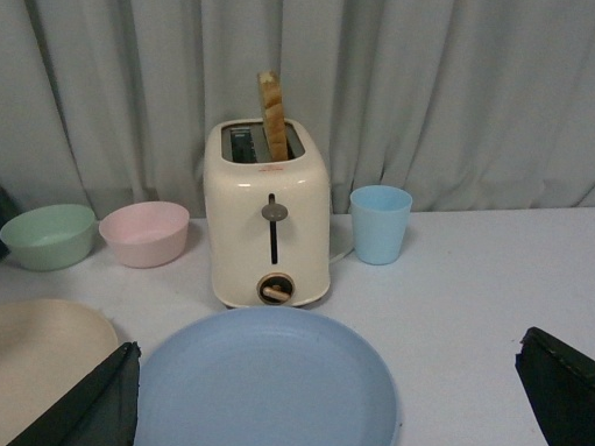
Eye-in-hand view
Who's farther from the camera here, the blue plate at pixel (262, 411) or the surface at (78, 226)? The surface at (78, 226), I'd say.
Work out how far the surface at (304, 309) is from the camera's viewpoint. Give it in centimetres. Its depth is about 52.2 centimetres.
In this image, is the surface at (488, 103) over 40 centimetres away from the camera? yes
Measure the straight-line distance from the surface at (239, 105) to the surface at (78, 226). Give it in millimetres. It's about 289 millimetres.
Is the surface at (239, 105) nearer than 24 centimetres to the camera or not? no
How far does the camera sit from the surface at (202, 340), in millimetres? Maybe 456 millimetres.
